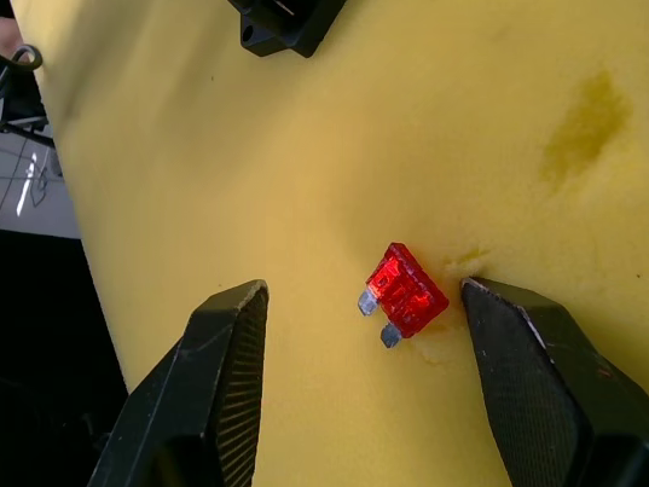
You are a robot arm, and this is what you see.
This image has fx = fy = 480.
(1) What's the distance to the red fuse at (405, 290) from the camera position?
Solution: 10.1cm
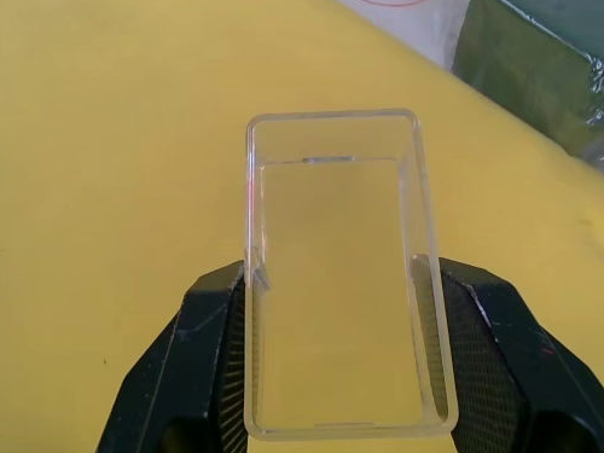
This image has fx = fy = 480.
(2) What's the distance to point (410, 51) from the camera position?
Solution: 27.9cm
